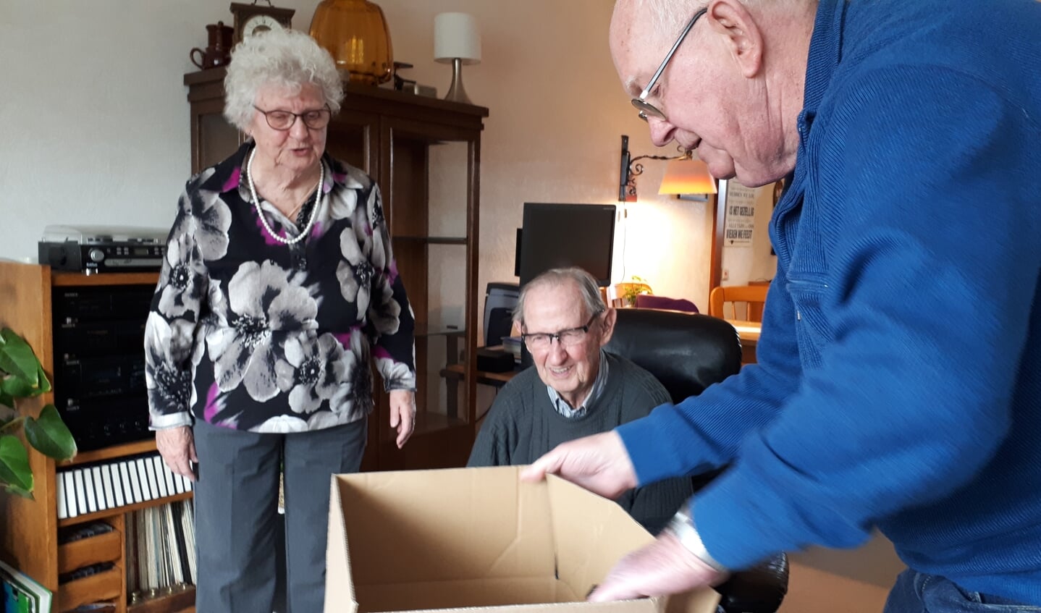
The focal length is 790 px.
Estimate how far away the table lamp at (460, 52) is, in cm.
308.8
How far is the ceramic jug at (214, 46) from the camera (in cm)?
251.4
